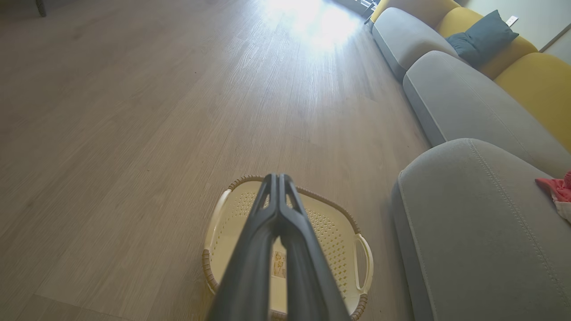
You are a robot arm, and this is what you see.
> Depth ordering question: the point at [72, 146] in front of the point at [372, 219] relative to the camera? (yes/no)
Yes.
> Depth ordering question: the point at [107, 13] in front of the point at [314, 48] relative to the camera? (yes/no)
Yes.
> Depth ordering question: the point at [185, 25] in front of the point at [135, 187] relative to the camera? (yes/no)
No.
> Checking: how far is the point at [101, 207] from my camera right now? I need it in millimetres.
Approximately 460 mm.
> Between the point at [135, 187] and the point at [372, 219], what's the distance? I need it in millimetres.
Approximately 679 mm.
